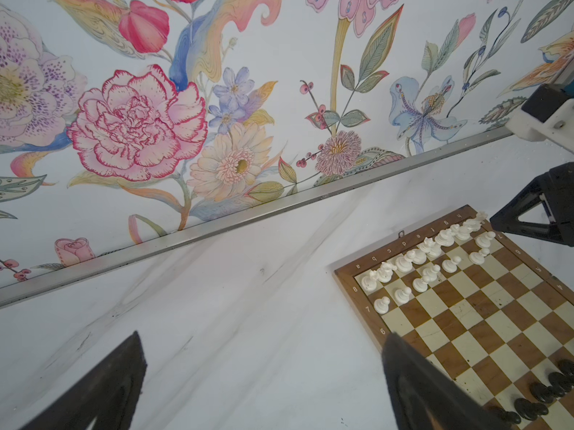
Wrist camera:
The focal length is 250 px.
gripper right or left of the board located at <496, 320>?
Left.

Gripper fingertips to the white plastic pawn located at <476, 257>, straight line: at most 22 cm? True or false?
False.

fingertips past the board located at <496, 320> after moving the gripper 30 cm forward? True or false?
True.

